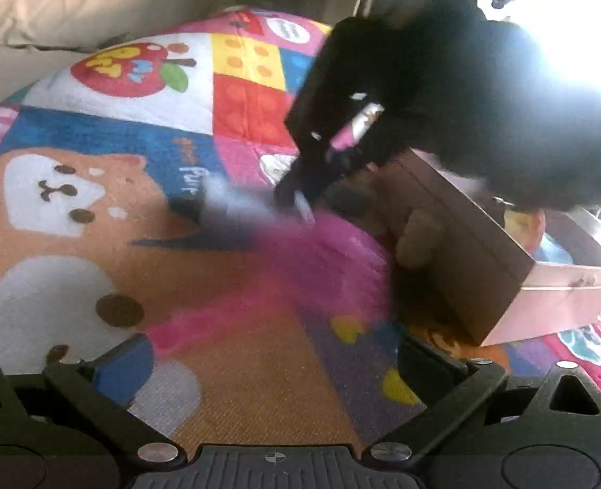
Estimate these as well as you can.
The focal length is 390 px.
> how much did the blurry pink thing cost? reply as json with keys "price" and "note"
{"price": null, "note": "can't tell the price from the photo"}
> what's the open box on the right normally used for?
it's normally used for holding or storing things.
> The point at [418, 237] nearer to the lens than the cardboard box at [484, 258]? True or false?
false
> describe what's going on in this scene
a gripper camera looks over a colourful cloth printed with cartoon animals, fruit and blocks. a dark mechanical arm or gripper reaches in from the upper right near a blurry bright pink object, with an open box beside it. strong light comes in at the top right corner.
> Under 26 cm from the camera, pixel [478, 15]? True or false?
true
